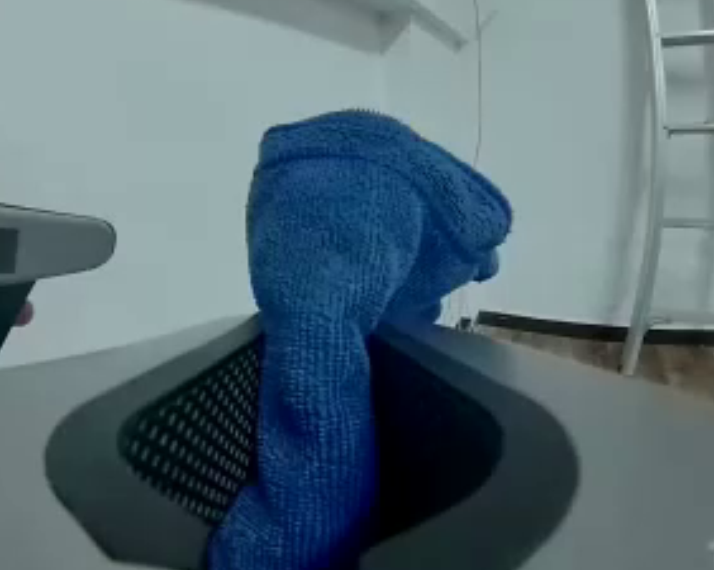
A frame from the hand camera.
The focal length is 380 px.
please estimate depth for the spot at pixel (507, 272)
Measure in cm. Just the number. 193.5
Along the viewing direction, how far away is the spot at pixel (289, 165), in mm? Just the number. 94
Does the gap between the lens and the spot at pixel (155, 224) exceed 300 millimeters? Yep.
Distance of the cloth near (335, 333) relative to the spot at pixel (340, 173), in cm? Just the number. 3.9
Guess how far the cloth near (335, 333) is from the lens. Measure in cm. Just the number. 9.3
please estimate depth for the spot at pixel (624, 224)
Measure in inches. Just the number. 62.0
